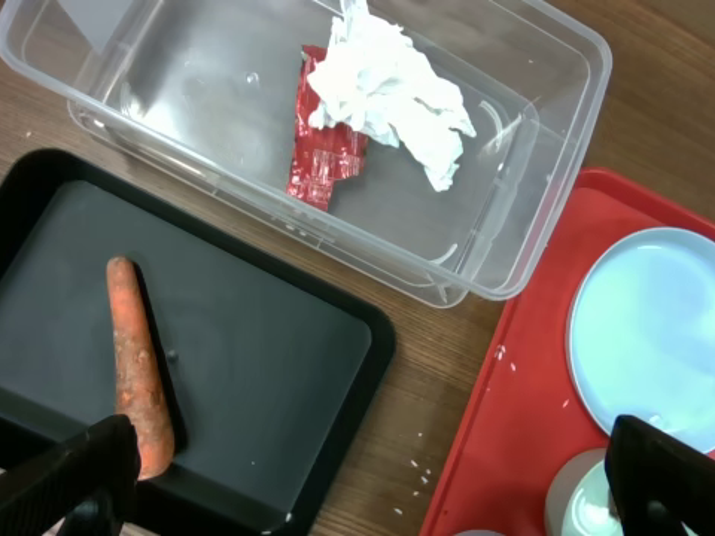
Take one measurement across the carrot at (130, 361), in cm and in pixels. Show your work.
Real span ≈ 14.2 cm
Endpoints: (107, 264), (157, 476)
Span in the image = sqrt((157 - 107)^2 + (476 - 264)^2) = 218 px
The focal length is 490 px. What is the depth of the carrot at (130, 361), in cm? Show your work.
Depth = focal length * real span / span in the image = 490 * 14.2 / 218 = 31.9 cm
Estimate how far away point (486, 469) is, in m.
0.371
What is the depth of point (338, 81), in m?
0.323
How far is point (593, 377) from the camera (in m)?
0.389
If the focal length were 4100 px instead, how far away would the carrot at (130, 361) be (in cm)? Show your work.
Depth = focal length * real span / span in the image = 4100 * 14.2 / 218 = 267.1 cm
